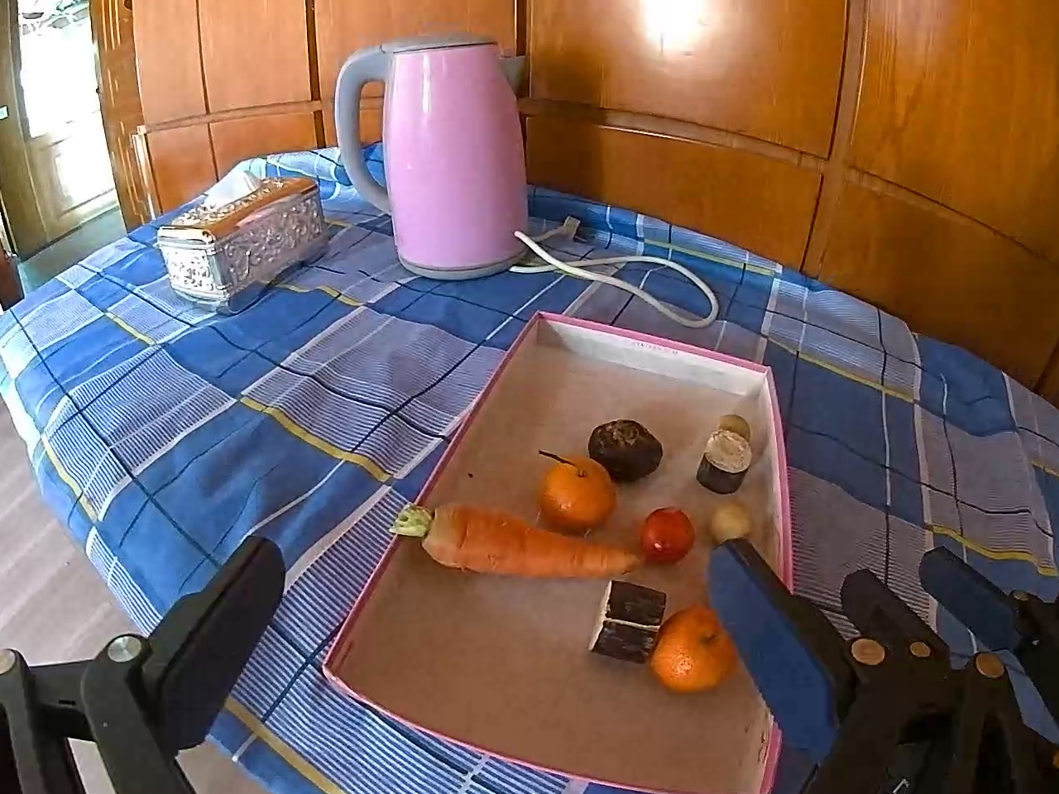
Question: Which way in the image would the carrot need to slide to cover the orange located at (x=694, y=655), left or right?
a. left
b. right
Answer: b

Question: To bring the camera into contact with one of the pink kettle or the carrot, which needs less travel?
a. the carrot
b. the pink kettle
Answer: a

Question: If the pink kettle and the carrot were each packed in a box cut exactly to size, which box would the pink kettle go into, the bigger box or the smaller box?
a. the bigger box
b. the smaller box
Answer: a

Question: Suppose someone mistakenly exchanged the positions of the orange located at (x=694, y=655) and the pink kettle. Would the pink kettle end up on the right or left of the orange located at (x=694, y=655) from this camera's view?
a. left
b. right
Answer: b

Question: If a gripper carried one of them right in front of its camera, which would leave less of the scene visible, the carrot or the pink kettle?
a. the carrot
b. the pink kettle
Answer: b

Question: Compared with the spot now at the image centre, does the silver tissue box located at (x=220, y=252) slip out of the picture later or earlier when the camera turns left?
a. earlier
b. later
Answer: b

